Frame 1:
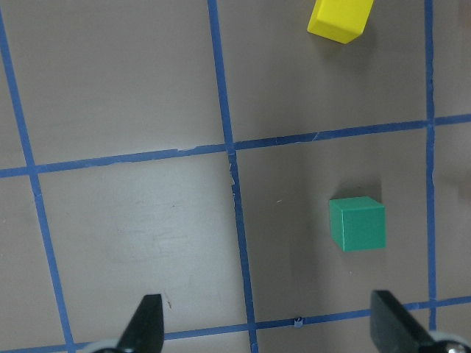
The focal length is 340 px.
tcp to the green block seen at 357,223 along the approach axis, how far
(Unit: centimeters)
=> Approximately 21.8 cm.
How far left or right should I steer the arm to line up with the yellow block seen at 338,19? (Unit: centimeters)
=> 8.7 cm right.
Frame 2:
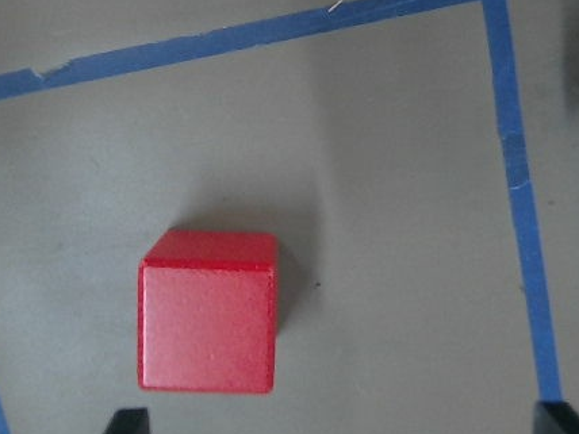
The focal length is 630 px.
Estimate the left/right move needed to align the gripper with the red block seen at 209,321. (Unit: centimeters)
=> 4.2 cm left.
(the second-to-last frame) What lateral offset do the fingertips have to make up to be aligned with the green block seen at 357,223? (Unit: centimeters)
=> 11.8 cm right.
